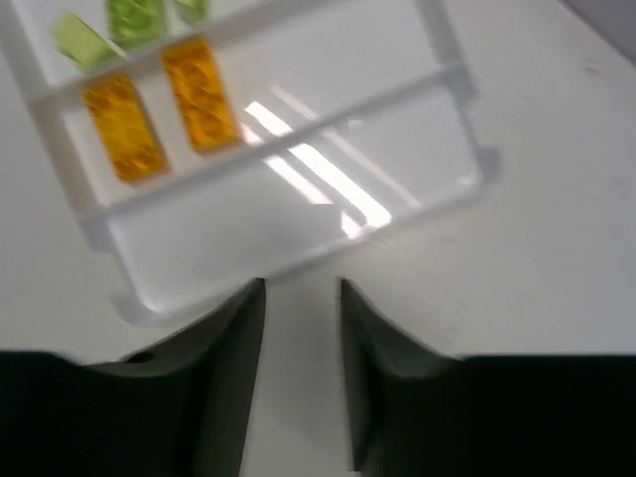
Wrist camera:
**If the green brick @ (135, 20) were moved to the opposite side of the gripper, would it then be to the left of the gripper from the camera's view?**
no

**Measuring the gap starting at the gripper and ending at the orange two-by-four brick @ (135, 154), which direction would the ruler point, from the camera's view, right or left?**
left

